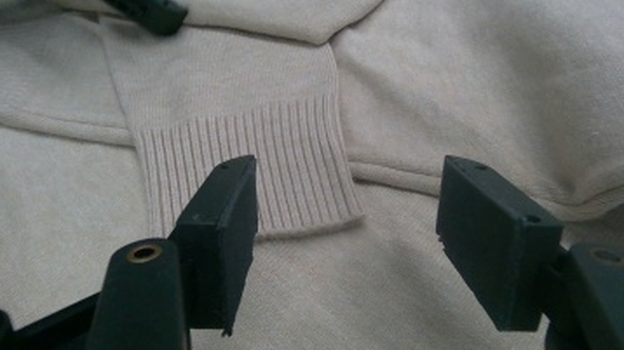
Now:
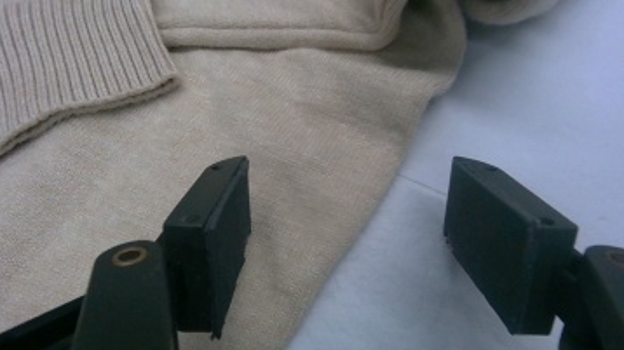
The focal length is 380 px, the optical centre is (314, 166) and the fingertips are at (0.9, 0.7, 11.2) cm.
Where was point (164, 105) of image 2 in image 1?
[346, 239]
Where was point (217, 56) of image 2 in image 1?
[398, 198]
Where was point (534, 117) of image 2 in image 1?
out of view
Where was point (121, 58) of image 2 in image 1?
[314, 189]
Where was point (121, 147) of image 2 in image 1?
[303, 276]
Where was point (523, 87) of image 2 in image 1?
out of view
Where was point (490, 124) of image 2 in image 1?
out of view
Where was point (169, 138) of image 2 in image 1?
[351, 279]
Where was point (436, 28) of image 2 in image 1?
out of view
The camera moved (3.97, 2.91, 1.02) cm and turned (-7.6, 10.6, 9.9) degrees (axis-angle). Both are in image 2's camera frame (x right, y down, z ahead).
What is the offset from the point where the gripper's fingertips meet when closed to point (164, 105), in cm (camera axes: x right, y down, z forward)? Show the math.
Match in image 1: (346, 239)
Lens distortion: small
With the camera's turn undone = (346, 239) rotated by (7.6, -10.6, -9.9) degrees = (283, 187)
Disparity in x = 283 − 164 = 119 px
Pixels from centre = 283 − 314 = -31 px
Depth = (focal length × move right − pixels from centre × move ahead) ÷ disparity = (380 × 3.97 − (-31) × 1.02) ÷ 119 = (1508.6 − (-31.62)) ÷ 119 = 1540.22 ÷ 119 = 12.9 cm
Right of the camera = (x − centre x) × depth ÷ focal length = (164 − 314) × 12.9 ÷ 380 = -5.1 cm
Down from the camera = (y − centre y) × depth ÷ focal length = (105 − 166) × 12.9 ÷ 380 = -2.1 cm
Offset = (right, down, depth) − fingertips = (-5.1, -2.1, 12.9) − (0.9, 0.7, 11.2) = (-6.0, -2.8, 1.7) cm
If I closed now, would that point be between the fingertips? no
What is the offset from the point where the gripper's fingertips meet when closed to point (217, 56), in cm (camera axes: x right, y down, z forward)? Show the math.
Match in image 1: (398, 198)
Lens distortion: small
With the camera's turn undone = (398, 198) rotated by (7.6, -10.6, -9.9) degrees = (326, 139)
Disparity in x = 326 − 217 = 109 px
Pixels from centre = 326 − 314 = 12 px
Depth = (focal length × move right − pixels from centre × move ahead) ÷ disparity = (380 × 3.97 − 12 × 1.02) ÷ 109 = (1508.6 − 12.24) ÷ 109 = 1496.36 ÷ 109 = 13.7 cm
Right of the camera = (x − centre x) × depth ÷ focal length = (217 − 314) × 13.7 ÷ 380 = -3.5 cm
Down from the camera = (y − centre y) × depth ÷ focal length = (56 − 166) × 13.7 ÷ 380 = -4.0 cm
Offset = (right, down, depth) − fingertips = (-3.5, -4.0, 13.7) − (0.9, 0.7, 11.2) = (-4.4, -4.7, 2.5) cm
If I closed now, would that point be between the fingertips? no
